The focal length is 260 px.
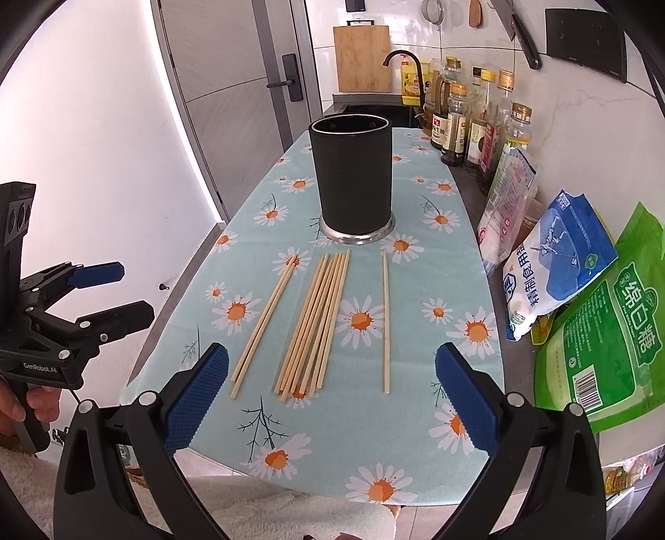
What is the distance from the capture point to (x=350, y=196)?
315mm

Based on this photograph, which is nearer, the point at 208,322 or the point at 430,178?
the point at 208,322

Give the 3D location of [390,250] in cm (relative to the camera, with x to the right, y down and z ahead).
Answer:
(8.3, -3.6, 34.8)

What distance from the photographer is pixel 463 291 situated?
0.286 m

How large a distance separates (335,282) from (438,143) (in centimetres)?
50.7

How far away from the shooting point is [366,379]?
0.237m

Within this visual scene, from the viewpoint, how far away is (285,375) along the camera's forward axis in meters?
0.246

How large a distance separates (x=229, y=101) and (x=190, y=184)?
654mm

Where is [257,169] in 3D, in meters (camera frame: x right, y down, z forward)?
(-0.464, -0.678, 1.487)

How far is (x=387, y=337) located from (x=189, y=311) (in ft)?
0.867

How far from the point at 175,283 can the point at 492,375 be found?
5.829ft

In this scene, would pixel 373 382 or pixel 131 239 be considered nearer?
pixel 373 382

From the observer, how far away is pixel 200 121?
123.5 cm

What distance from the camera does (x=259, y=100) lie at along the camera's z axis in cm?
112.3

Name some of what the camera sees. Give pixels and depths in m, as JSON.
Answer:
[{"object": "black cylindrical utensil holder", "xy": [353, 179], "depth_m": 0.294}]

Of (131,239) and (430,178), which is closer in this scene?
(430,178)

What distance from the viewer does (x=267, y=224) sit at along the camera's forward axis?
42.1 centimetres

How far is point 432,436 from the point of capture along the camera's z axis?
18.8 centimetres
